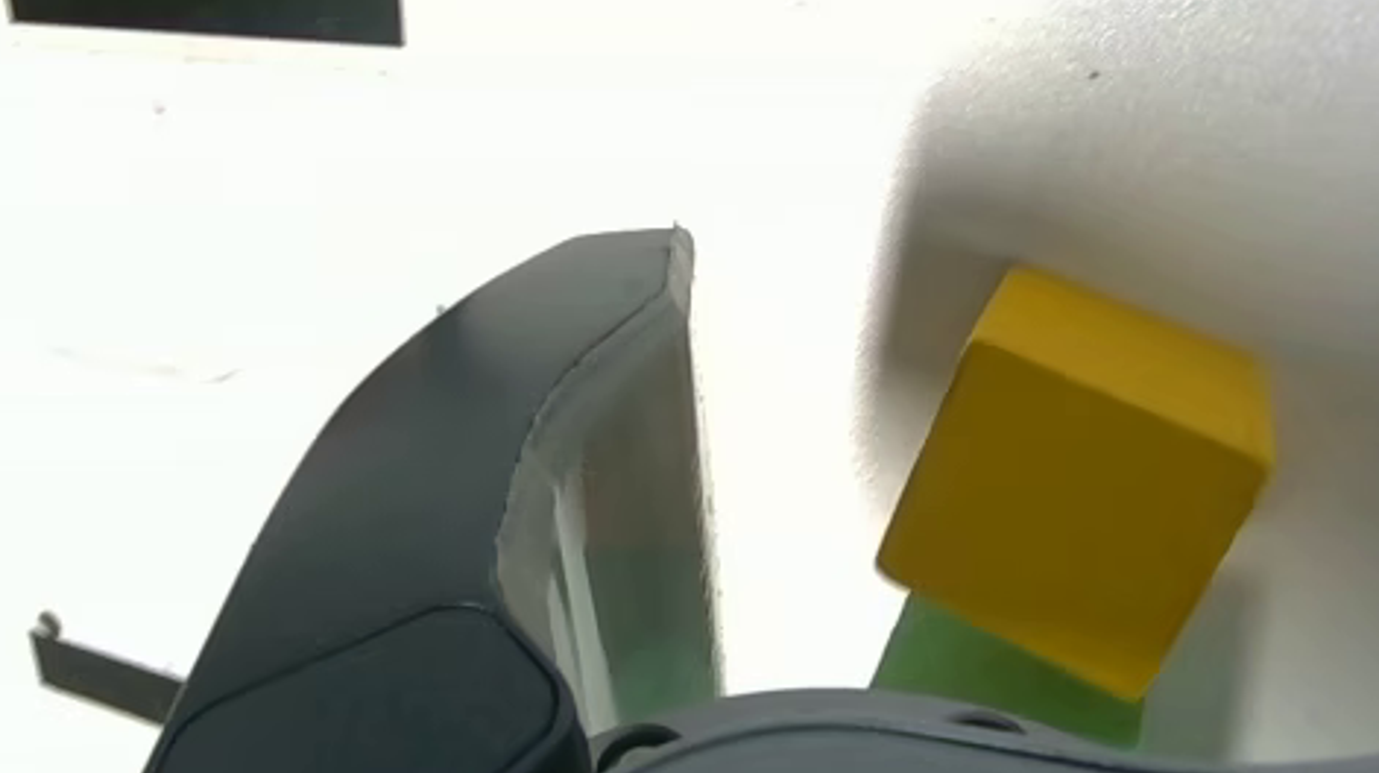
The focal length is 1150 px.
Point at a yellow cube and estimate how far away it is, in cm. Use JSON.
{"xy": [1084, 484], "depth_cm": 14.7}
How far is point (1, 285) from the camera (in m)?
0.28
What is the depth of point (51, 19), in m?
0.25
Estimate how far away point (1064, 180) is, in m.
0.17
